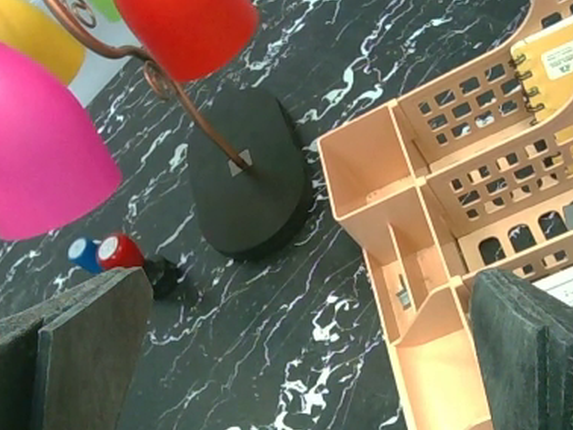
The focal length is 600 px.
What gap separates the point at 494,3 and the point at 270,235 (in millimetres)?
314

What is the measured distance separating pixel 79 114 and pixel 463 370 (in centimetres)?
28.8

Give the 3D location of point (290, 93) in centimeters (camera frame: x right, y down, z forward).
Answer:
(0.5, -13.5, 65.9)

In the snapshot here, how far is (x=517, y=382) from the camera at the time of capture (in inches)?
4.46

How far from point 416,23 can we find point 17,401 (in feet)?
1.942

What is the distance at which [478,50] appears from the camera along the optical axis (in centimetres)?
54.5

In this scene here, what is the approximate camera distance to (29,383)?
9.6 centimetres

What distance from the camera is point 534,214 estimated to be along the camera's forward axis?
42.8 centimetres

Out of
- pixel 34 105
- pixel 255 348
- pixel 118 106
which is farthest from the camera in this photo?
pixel 118 106

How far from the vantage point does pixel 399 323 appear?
43.3cm

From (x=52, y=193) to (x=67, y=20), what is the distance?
0.157 m

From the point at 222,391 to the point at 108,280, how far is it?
0.399m

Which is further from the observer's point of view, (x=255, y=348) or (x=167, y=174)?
(x=167, y=174)

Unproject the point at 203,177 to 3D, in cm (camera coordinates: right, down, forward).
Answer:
(-8.5, -3.9, 63.5)

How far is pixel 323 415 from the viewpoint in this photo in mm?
446

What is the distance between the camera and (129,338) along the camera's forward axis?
0.143 meters

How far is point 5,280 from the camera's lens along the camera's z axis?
0.769 meters

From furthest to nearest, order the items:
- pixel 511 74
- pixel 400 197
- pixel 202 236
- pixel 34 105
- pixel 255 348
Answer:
pixel 202 236
pixel 255 348
pixel 511 74
pixel 400 197
pixel 34 105

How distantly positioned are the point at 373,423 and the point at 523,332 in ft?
1.113

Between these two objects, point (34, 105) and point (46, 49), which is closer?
point (34, 105)

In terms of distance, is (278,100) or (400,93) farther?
(278,100)

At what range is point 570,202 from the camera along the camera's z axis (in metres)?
0.418

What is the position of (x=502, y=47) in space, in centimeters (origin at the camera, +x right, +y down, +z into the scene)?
(15.5, -12.0, 41.5)
